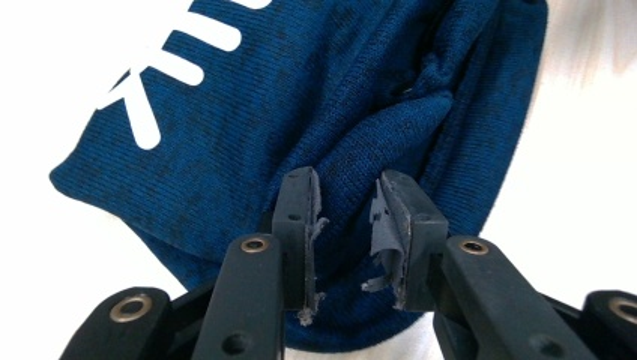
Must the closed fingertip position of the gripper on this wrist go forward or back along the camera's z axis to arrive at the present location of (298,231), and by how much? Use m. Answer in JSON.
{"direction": "back", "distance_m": 0.038}

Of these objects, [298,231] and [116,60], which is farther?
[116,60]

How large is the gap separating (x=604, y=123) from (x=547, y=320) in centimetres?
15.4

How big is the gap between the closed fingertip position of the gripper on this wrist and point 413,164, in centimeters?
4.4

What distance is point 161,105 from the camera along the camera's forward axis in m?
0.132

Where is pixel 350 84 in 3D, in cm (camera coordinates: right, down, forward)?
(1.3, -3.8, 12.9)

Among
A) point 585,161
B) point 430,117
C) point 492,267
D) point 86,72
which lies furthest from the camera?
point 86,72

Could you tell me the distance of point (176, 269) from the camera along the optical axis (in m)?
0.133

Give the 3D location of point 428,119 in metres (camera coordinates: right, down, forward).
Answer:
(0.043, -0.024, 0.128)

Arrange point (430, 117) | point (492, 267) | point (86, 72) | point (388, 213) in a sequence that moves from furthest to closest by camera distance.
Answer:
point (86, 72)
point (430, 117)
point (388, 213)
point (492, 267)

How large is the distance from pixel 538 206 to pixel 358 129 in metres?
0.091

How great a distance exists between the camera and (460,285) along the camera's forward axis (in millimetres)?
63

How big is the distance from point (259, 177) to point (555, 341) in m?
0.099

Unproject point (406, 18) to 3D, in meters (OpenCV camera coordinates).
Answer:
(0.036, -0.067, 0.134)

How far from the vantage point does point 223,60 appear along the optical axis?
13.4 centimetres

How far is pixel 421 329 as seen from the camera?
0.131 metres

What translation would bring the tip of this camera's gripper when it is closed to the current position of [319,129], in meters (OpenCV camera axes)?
(-0.009, -0.027, 0.015)

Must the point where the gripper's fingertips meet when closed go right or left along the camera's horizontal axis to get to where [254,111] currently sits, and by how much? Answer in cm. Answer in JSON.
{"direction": "left", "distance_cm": 3.4}

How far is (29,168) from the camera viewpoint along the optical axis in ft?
0.580

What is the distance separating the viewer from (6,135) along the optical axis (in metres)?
0.187

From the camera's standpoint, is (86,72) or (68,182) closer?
(68,182)

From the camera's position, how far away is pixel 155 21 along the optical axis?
21.2 cm

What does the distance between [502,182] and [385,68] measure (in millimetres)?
68

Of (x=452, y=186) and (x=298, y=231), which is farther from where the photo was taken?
(x=452, y=186)

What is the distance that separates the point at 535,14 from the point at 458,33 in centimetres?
6.6

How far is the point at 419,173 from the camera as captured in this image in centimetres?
14.4

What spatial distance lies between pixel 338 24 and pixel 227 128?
0.064m
